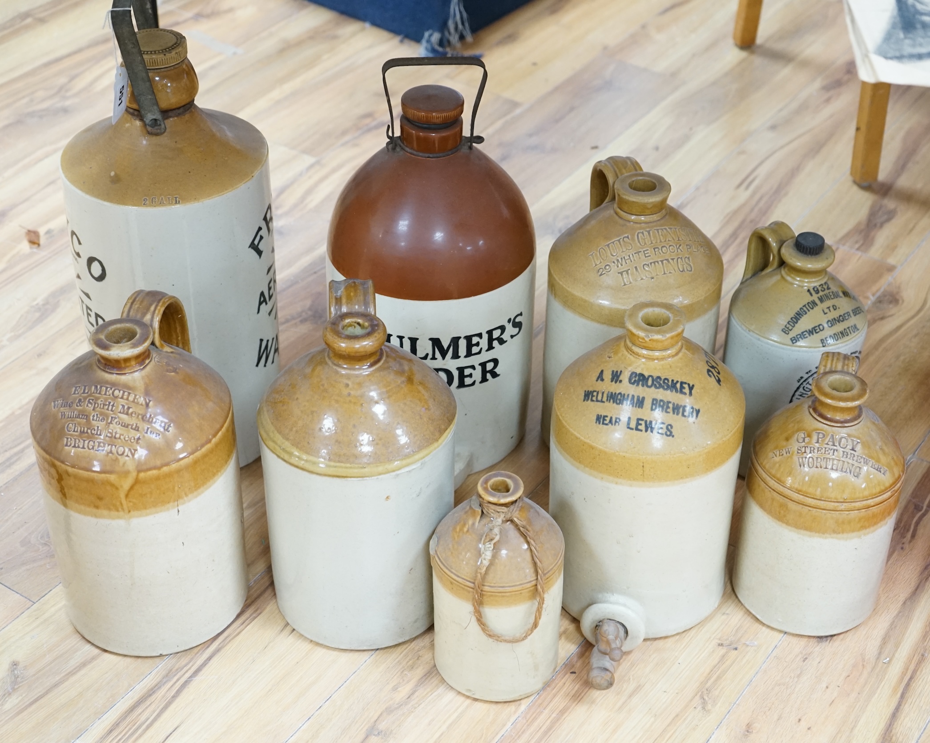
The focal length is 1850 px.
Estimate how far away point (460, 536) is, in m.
1.788
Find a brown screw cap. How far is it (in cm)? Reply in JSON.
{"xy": [432, 104], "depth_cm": 194.3}
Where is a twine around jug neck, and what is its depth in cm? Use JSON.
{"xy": [492, 537], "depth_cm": 177.0}
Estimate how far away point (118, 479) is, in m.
1.764
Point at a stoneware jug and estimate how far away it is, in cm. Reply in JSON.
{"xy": [180, 221], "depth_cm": 195.1}
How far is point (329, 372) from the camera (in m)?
1.797
